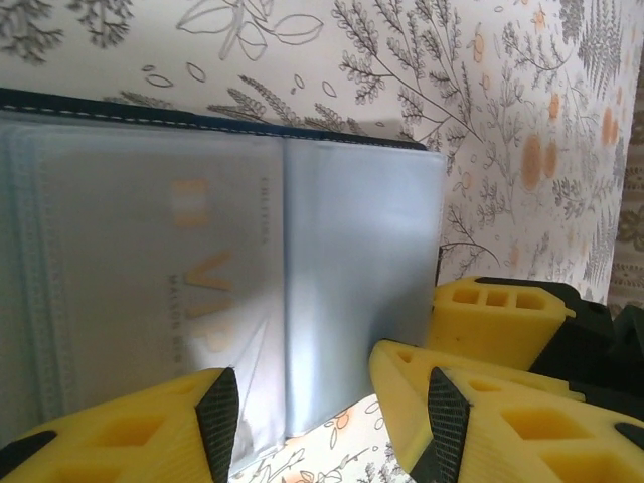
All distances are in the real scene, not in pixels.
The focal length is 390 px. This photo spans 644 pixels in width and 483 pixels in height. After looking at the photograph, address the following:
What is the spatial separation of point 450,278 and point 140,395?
16.9 cm

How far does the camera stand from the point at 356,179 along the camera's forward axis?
0.13m

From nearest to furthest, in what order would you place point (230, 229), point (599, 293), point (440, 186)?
1. point (230, 229)
2. point (440, 186)
3. point (599, 293)

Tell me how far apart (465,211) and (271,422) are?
14.9cm

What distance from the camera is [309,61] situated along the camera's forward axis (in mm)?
125

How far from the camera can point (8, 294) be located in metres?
0.07

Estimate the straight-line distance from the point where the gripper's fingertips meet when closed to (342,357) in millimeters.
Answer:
43

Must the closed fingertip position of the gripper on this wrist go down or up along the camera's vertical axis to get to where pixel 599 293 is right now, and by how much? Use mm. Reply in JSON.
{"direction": "down", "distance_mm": 31}

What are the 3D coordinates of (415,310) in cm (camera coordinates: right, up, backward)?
(3.5, -2.7, -15.5)

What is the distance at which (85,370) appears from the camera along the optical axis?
8.1 cm

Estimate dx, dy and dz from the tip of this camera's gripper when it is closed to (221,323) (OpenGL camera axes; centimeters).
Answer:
(-2.9, 1.3, -0.8)

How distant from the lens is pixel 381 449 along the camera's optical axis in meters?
0.18

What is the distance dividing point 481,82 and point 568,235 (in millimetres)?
223

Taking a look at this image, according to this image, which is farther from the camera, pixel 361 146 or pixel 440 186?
pixel 440 186

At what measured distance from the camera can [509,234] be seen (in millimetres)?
259

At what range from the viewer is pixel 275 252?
0.365ft

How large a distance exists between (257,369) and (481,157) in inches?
6.74

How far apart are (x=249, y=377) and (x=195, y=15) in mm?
97

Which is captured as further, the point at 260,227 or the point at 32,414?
the point at 260,227

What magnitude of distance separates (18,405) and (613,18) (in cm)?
51.4

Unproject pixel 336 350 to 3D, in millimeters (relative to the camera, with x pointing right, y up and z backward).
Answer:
(4, -37, -133)

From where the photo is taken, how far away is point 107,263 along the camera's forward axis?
0.08m

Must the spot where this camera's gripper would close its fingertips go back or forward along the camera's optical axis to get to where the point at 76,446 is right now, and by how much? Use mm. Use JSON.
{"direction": "back", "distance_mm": 34}

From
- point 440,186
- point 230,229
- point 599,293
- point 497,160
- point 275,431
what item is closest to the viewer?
point 230,229

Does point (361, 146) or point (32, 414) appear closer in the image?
point (32, 414)

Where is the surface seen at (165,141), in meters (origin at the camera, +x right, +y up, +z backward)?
(-0.035, 0.022, -0.086)

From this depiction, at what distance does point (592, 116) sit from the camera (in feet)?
1.20
